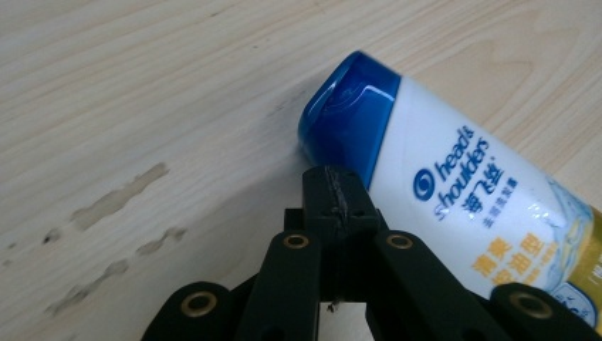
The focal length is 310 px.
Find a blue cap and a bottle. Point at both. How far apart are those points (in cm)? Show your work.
Blue cap: pixel (348, 124), depth ≈ 10.9 cm
Bottle: pixel (456, 206), depth ≈ 11.3 cm
Gap across the image ≈ 5.0 cm
Depth gap = 11.3 − 10.9 = 0.4 cm
Total distance = √(gap across the image² + depth gap²) = √(5.0² + 0.4²) = 5.0 cm
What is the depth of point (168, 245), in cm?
11.9
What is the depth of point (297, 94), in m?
0.143
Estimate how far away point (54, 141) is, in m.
0.125
